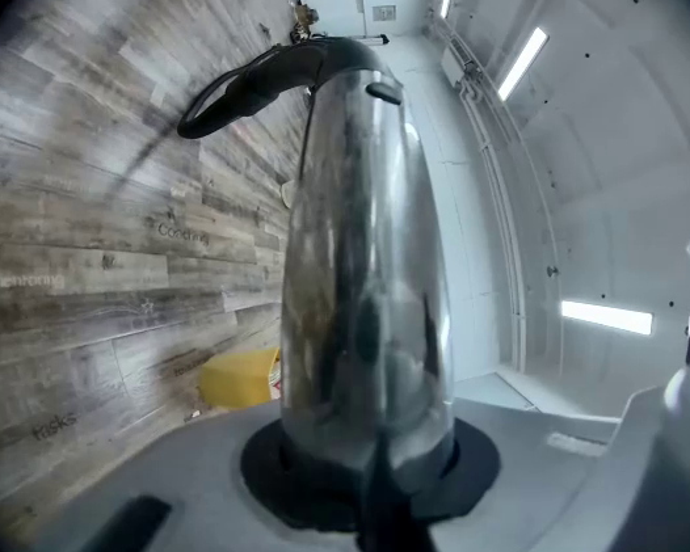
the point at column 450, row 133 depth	2.99 m
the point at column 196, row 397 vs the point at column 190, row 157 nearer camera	The point at column 196, row 397
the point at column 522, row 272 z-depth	2.62 m
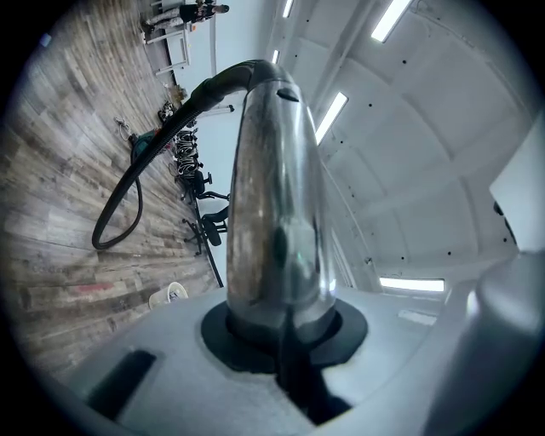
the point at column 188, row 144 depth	2.45 m
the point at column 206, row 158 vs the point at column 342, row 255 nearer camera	The point at column 342, row 255
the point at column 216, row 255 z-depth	2.57 m
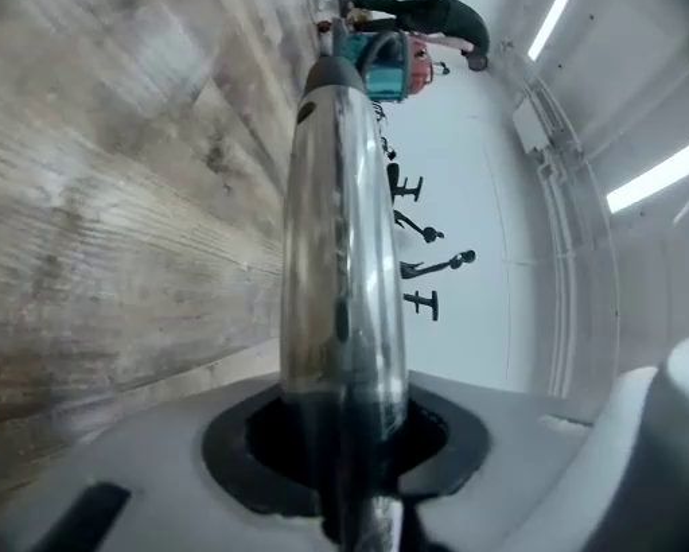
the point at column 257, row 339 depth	0.28 m
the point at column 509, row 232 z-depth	2.28 m
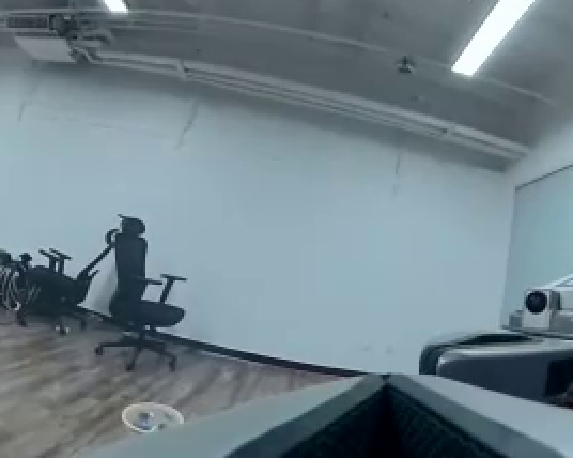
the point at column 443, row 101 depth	3.07 m
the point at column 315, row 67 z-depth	3.25 m
